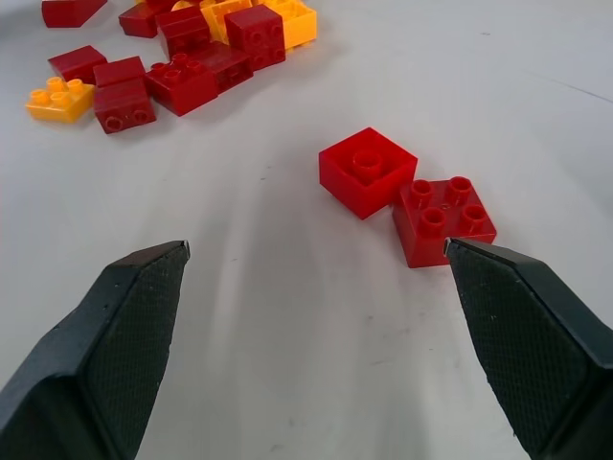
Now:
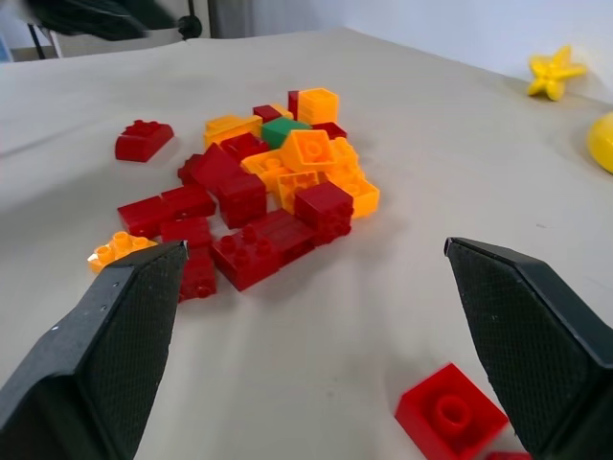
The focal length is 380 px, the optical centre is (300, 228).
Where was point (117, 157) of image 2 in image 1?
[47, 25]
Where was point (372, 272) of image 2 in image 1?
[309, 87]
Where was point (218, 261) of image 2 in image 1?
[153, 89]
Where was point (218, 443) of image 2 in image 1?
[158, 219]
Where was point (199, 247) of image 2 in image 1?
[133, 79]
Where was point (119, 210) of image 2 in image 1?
[49, 61]
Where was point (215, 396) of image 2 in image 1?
[155, 190]
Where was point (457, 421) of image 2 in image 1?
[369, 167]
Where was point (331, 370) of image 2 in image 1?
[264, 160]
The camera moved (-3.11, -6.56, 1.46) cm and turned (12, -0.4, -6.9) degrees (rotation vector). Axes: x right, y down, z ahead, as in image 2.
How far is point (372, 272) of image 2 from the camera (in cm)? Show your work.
Same point in image 1: (309, 87)
Lens distortion: small
With the camera's turn undone = (309, 87) rotated by (-12, 0.4, 6.9) degrees = (322, 174)
Shift in y = 174 - 272 = -98 px
Pixels from centre = 174 - 228 = -54 px
Depth = (focal length * move down - pixels from centre * move ahead) / shift = (380 * (-6.56) - (-54) * 1.46) / (-98) = (-2492.8 - (-78.84)) / (-98) = -2413.96 / (-98) = 24.6 cm
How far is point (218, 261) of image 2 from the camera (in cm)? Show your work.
Same point in image 1: (153, 89)
Lens distortion: small
With the camera's turn undone = (153, 89) rotated by (-12, 0.4, 6.9) degrees = (176, 159)
Shift in y = 159 - 261 = -102 px
Pixels from centre = 159 - 228 = -69 px
Depth = (focal length * move down - pixels from centre * move ahead) / shift = (380 * (-6.56) - (-69) * 1.46) / (-102) = (-2492.8 - (-100.74)) / (-102) = -2392.06 / (-102) = 23.5 cm
